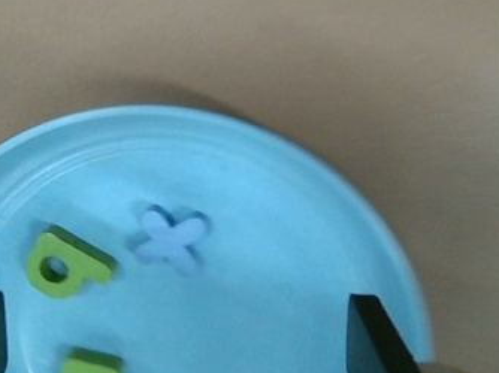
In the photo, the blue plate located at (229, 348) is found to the right of the gripper.
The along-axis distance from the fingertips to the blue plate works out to 6.7 centimetres.
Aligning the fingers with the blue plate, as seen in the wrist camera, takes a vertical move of 4.2 centimetres down.
